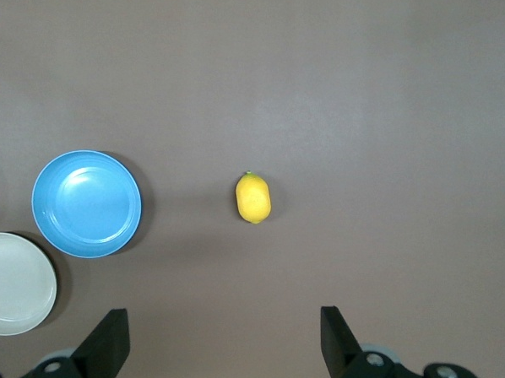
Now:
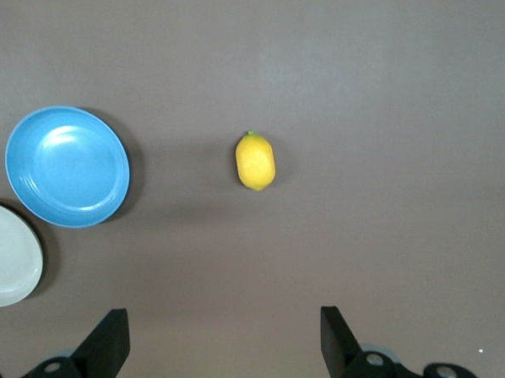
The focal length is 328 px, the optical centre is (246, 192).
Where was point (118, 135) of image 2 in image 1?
[133, 175]
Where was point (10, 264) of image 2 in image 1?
[26, 293]
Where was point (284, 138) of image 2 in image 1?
[278, 178]
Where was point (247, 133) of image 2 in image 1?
[246, 173]
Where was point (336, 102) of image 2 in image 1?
[323, 146]
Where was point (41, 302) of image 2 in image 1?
[52, 331]
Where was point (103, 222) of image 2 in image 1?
[115, 253]
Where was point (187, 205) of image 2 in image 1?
[192, 237]
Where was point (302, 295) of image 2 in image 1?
[298, 323]
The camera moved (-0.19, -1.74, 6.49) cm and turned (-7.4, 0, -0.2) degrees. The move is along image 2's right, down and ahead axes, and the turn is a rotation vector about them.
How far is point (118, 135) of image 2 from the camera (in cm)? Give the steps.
Same point in image 1: (133, 175)
Lens distortion: small
With the camera's turn undone = (133, 175) rotated by (7.4, 0, 0.2) degrees = (131, 132)
Disparity in x = 131 − 118 = 13 px
Pixels from centre = 131 − 246 = -115 px
Depth = (focal length × move right − pixels from centre × move ahead) / disparity = (328 × (-0.19) − (-115) × 6.49) / 13 = (-62.32 − (-746.35)) / 13 = 684.03 / 13 = 52.6 cm
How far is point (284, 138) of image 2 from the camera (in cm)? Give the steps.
Same point in image 1: (278, 178)
Lens distortion: small
With the camera's turn undone = (278, 178) rotated by (7.4, 0, 0.2) degrees = (279, 135)
Disparity in x = 279 − 284 = -5 px, too small to triangulate
Estimated depth ≈ 53.7 cm
